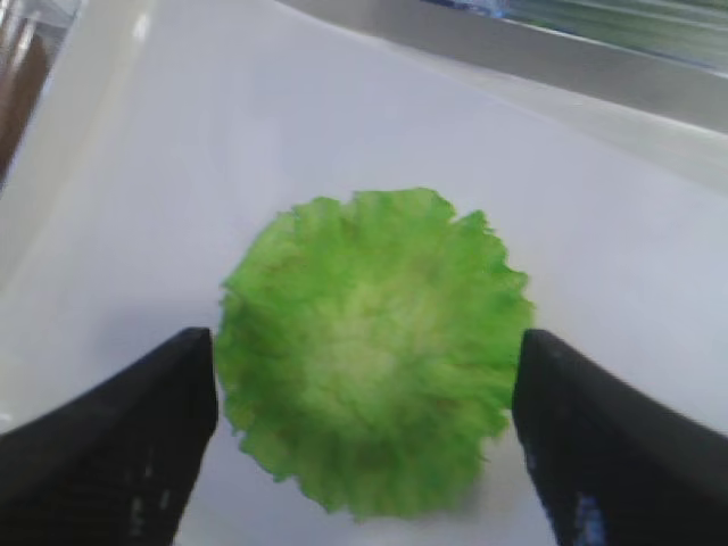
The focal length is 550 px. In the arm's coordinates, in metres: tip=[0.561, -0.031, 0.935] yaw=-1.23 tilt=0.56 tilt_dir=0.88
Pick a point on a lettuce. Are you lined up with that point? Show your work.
Lettuce: pixel (378, 312)
Going straight down, the gripper lands at: (429, 348)
Error right in the image ≈ -0.018 m
Error up in the image ≈ 0.012 m
Image right, in the arm's axes = (cos(yaw), sin(yaw)) = (cos(-1.23), sin(-1.23)) = (0.334, -0.942)
Image up, in the arm's axes = (-sin(yaw), cos(yaw)) = (0.942, 0.334)
Move = error right × image right + error up × image up = -0.018 × (0.334, -0.942) + 0.012 × (0.942, 0.334) = (0.005, 0.021) m
Target = tip + move = (0.561, -0.031) + (0.005, 0.021) = (0.566, -0.010) m
Distance to move = √(0.005² + 0.021²) = 0.022 m
Lined up (within 0.02 m)? 0.022 ≥ 0.02, so no
